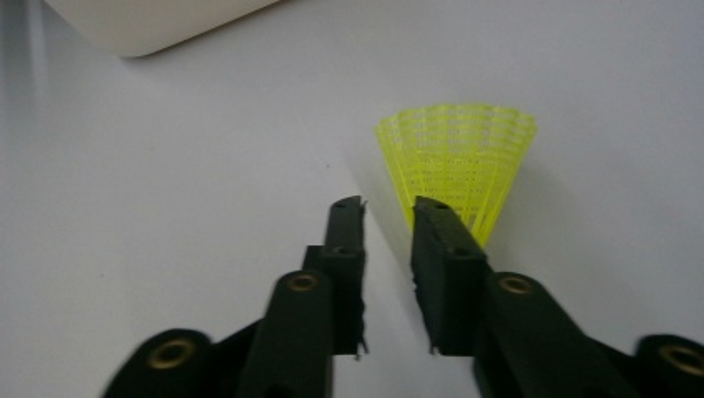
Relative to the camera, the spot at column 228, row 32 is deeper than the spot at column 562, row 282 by 3.3 in.
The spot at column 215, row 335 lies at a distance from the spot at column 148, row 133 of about 4.9 in.
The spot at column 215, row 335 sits 6.3 in from the camera.
